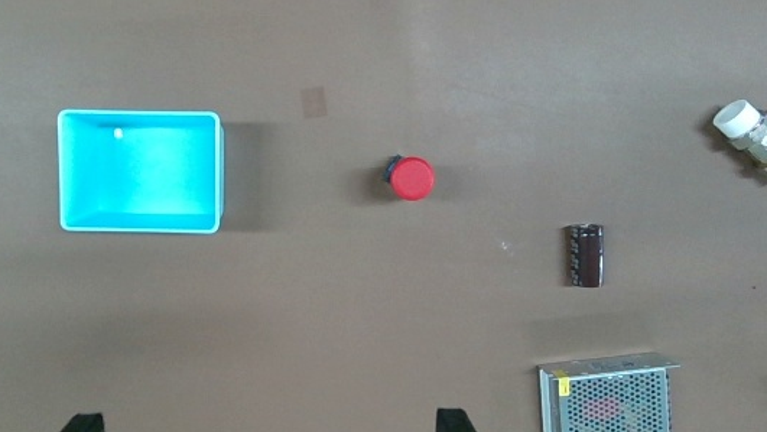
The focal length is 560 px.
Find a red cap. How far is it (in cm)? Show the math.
Pixel: (412, 178)
Endpoints: (390, 178), (434, 178)
Span in pixels = 434 - 390 = 44 px
Actual span ~ 3.8 cm
Depth = focal length * actual span / span in pixels = 560 * 3.8 / 44 = 48.4 cm
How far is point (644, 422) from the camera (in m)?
0.56
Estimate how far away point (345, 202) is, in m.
0.57
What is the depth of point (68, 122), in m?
0.51
